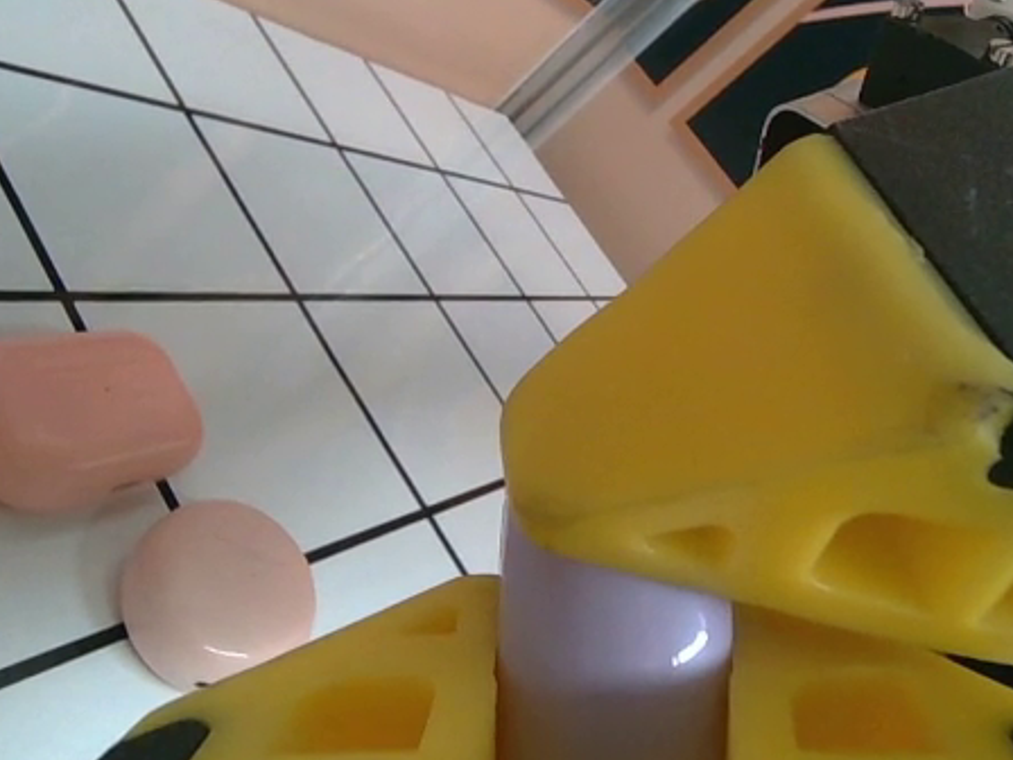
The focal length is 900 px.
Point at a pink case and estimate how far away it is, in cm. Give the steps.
Pixel: (59, 419)
Edge pixels: (61, 336), (82, 507)
Apparent size = √((82 - 61)² + (507 - 336)²) = 172 px
Real size ≈ 4.4 cm
Depth = focal length · real size / apparent size = 900 · 4.4 / 172 = 23.0 cm
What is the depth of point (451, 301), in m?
0.458
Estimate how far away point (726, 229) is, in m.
0.078
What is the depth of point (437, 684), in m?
0.068
